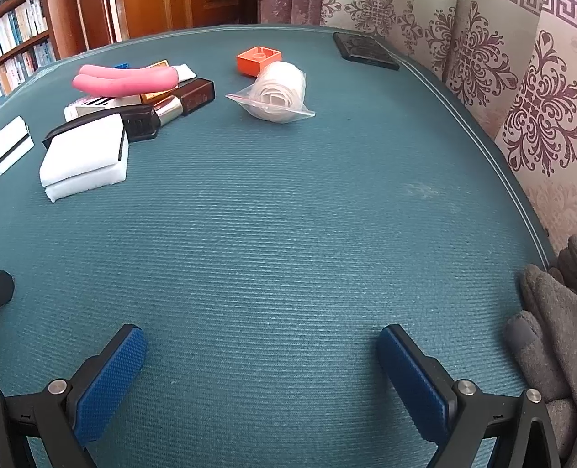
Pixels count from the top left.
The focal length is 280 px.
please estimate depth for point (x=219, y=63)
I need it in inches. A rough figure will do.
Around 11 inches
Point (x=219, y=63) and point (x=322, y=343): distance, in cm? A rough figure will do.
Around 31 centimetres
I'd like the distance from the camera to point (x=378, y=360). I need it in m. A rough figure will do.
Around 0.11 metres
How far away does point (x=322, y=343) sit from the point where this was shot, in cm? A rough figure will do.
Around 11 centimetres
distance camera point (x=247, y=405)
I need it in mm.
Around 92 millimetres
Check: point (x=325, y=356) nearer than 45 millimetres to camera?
No
